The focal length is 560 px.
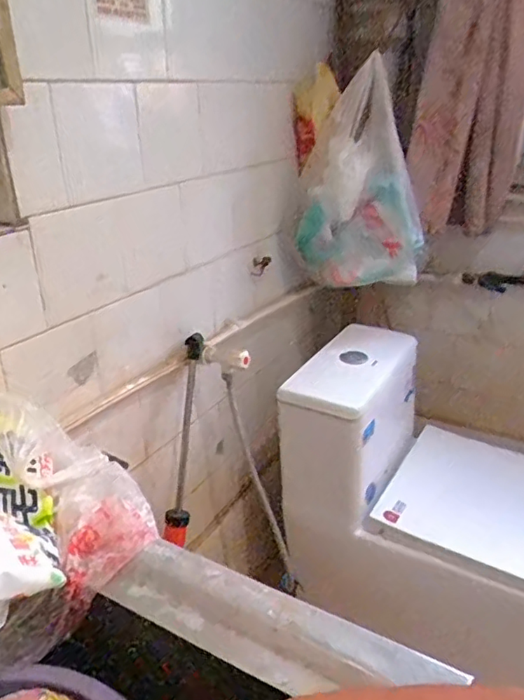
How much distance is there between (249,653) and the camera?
438 millimetres

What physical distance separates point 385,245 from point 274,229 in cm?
20.8

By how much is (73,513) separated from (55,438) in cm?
9.3

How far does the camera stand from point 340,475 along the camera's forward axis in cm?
100.7

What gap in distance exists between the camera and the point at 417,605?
101.6 centimetres

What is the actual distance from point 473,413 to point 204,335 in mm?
766

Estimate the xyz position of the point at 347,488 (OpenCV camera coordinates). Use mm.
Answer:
(154, 249, 1006)

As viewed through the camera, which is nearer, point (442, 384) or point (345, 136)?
point (345, 136)

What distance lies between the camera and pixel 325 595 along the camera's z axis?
110.2 centimetres

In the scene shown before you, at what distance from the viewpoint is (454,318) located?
4.172 ft

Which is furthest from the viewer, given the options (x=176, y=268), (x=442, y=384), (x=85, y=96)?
(x=442, y=384)

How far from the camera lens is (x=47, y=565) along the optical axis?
0.46 metres

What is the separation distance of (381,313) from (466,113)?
0.46 meters

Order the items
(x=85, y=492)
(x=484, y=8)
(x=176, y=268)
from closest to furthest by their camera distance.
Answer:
(x=85, y=492) → (x=484, y=8) → (x=176, y=268)

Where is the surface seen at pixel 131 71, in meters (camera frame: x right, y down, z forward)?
(-0.170, -0.362, 0.731)

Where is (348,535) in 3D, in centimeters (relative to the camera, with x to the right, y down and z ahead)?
(16.1, 34.6, 104.4)

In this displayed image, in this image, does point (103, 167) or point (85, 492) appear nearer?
point (85, 492)

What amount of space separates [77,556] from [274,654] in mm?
201

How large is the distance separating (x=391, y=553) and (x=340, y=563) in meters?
0.11

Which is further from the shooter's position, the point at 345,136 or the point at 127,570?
the point at 345,136

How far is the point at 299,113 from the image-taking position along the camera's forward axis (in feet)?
3.31

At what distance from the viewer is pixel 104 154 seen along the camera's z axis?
73.6 cm

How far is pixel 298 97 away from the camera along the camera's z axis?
3.270ft
